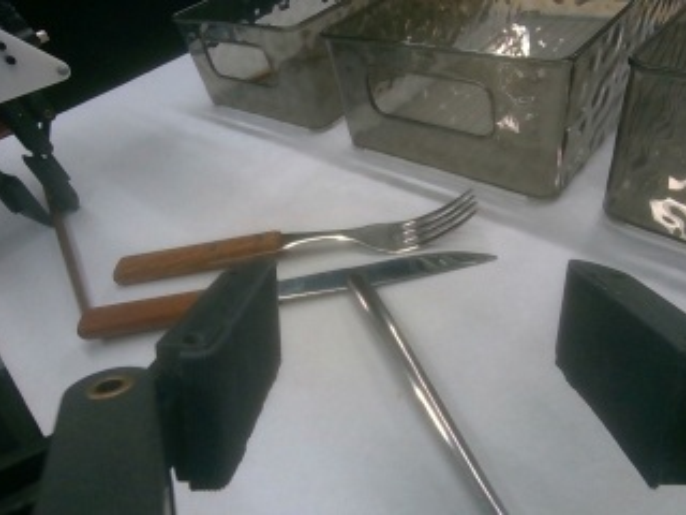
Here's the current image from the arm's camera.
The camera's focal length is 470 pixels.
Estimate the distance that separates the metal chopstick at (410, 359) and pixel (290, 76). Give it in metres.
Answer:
Close to 0.229 meters.
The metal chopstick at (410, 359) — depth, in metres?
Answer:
Approximately 0.192 meters.
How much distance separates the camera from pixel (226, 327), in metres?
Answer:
Pixel (226, 327) sits about 0.074 meters away.
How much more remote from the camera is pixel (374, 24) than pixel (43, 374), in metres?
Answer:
Close to 0.070 meters.
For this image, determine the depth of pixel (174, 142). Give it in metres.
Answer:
The depth is 0.395 meters.
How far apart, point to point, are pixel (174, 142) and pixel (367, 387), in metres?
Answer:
That's roughly 0.294 meters.
